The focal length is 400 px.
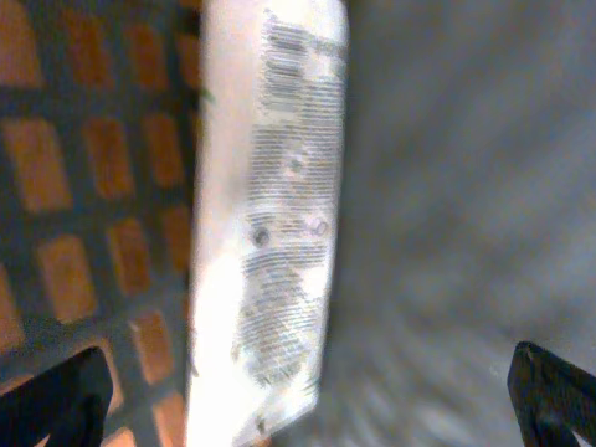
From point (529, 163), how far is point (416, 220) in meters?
0.05

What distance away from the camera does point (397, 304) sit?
0.18m

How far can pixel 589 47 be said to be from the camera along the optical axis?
0.12 meters

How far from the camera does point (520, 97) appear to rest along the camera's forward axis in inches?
5.27

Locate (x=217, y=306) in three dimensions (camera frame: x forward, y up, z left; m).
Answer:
(0.152, -0.031, 0.030)

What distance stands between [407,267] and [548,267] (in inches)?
2.06

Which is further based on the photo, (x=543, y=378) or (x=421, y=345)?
(x=421, y=345)

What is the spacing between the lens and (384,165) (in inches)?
6.42

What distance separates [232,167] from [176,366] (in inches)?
3.37

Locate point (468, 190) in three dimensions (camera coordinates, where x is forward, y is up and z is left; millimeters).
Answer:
(150, 12, -65)

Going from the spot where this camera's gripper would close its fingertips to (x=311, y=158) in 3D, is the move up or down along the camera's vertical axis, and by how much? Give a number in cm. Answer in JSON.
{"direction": "up", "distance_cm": 5.9}

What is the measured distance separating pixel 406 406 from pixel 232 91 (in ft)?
0.53

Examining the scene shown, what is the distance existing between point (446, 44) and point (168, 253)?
0.426 ft

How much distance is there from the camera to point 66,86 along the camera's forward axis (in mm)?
127

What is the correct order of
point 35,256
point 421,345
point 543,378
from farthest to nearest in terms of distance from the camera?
point 421,345
point 35,256
point 543,378

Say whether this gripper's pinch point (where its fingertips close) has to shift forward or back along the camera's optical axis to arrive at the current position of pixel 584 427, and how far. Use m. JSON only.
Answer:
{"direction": "back", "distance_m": 0.030}

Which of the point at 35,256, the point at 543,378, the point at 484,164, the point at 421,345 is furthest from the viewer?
the point at 421,345

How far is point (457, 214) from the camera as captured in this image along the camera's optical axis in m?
0.15

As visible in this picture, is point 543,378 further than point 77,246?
No

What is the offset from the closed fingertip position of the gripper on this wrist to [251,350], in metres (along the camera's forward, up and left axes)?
(0.067, -0.017, 0.021)

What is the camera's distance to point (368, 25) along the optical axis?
0.495 ft

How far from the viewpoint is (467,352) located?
16.8 cm

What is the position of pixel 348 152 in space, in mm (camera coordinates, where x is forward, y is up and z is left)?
(169, 30, -21)

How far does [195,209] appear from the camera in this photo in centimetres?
17.2

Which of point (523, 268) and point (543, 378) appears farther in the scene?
point (523, 268)

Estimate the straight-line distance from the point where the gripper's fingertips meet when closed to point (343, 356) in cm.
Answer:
11.0

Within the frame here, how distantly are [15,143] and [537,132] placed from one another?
0.16 m
